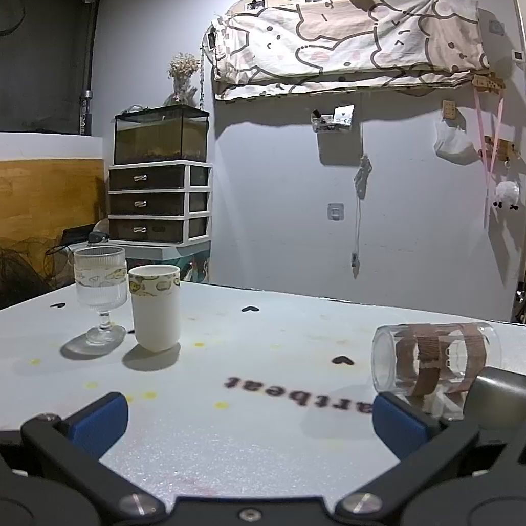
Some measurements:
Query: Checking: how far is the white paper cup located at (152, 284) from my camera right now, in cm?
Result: 42.8 centimetres
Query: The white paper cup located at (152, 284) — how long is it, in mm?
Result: 110 millimetres
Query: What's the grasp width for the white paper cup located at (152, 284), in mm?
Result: 58 millimetres
